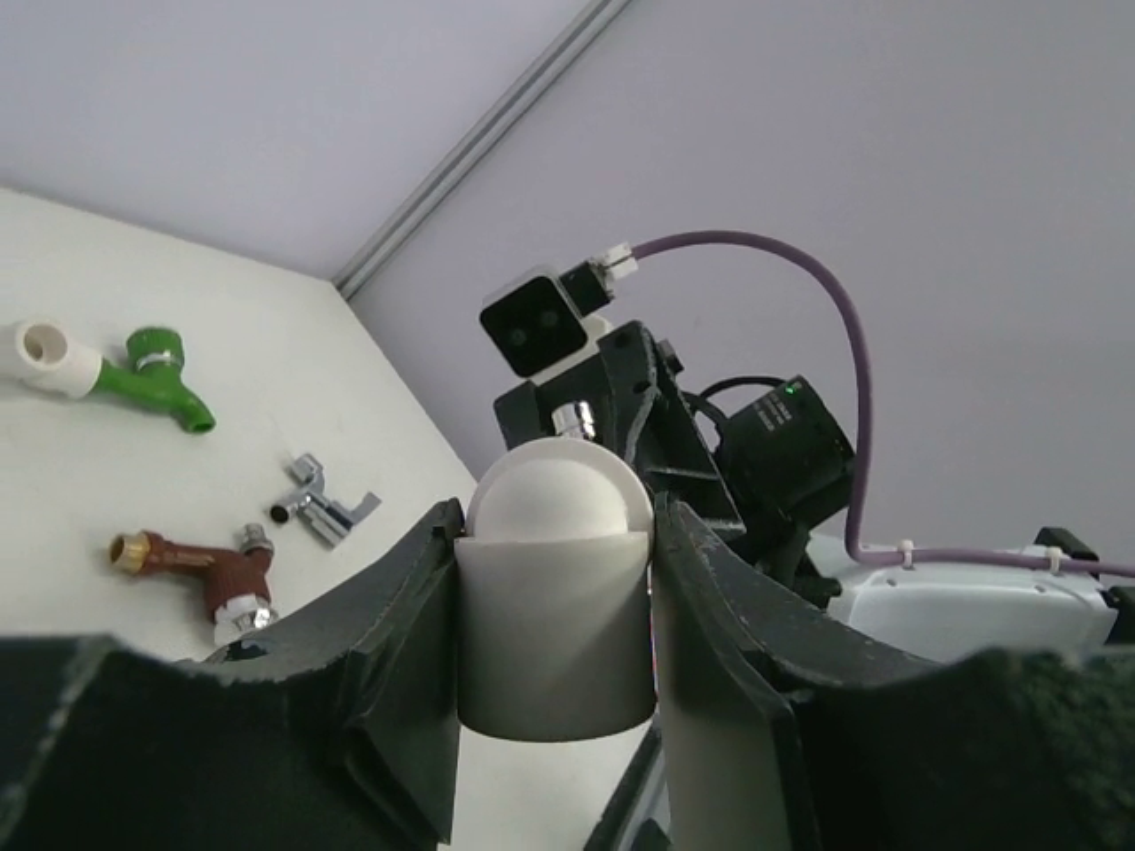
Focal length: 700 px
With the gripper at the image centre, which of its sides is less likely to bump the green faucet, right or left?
right
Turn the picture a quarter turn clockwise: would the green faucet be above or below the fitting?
above
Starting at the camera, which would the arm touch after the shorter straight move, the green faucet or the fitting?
the fitting
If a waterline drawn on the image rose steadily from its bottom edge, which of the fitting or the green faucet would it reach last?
the green faucet
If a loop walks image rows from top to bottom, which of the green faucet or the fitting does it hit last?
the fitting
